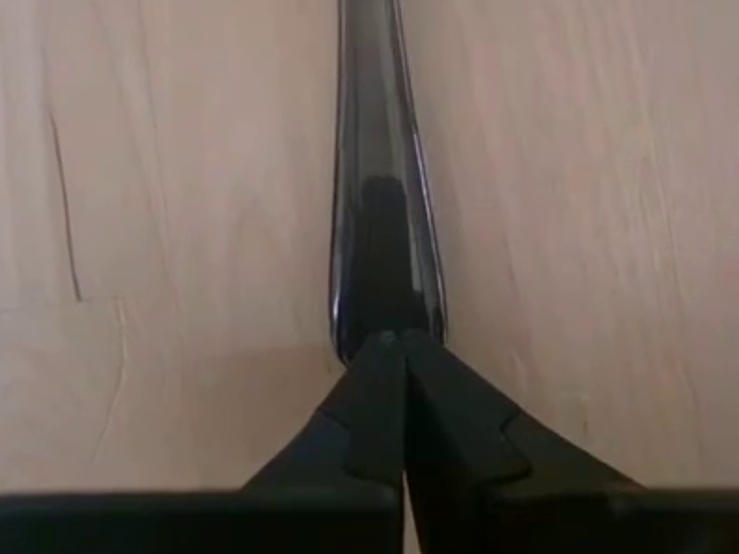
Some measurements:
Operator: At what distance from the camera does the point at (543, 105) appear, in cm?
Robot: 10.8
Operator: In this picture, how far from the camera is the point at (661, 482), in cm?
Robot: 11.0
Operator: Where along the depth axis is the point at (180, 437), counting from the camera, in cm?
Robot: 11.4
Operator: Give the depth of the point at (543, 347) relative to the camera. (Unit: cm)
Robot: 11.0
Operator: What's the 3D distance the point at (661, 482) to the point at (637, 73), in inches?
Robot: 2.9
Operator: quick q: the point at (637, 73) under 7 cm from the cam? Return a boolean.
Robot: False
